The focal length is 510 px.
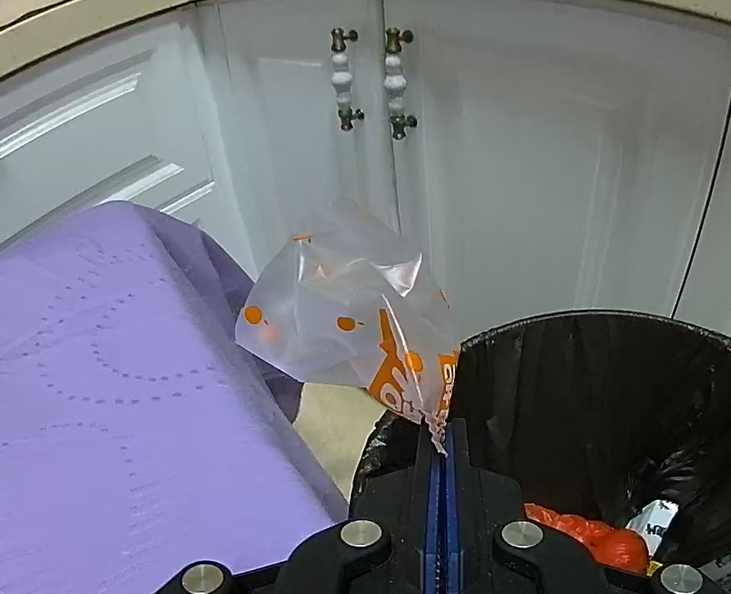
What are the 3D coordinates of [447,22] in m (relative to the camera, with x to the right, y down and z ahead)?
(0.066, -0.253, 0.413)

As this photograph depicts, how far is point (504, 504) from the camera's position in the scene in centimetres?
8.9

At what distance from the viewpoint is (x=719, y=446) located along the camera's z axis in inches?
10.63

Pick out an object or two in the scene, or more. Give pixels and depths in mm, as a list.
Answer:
- purple-covered table (34, 437): 186 mm
- black-lined trash bin (607, 372): 306 mm

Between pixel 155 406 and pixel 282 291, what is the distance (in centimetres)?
10.5

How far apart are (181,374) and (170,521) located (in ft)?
0.231

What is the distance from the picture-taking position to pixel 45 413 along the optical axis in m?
0.196

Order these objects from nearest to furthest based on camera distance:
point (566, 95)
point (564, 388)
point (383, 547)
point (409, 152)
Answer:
point (383, 547) → point (564, 388) → point (566, 95) → point (409, 152)

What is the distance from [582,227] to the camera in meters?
0.432

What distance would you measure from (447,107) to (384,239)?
1.279 feet

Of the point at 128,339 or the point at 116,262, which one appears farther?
the point at 116,262

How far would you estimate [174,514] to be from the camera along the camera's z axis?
0.154 metres

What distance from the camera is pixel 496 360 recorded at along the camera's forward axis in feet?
0.991

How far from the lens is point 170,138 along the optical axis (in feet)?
2.511

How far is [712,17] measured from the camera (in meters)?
0.238

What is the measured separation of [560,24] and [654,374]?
0.278 m

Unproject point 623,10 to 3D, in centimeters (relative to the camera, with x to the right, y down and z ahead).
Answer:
(18.0, -21.6, 29.4)

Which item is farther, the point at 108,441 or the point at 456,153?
the point at 456,153
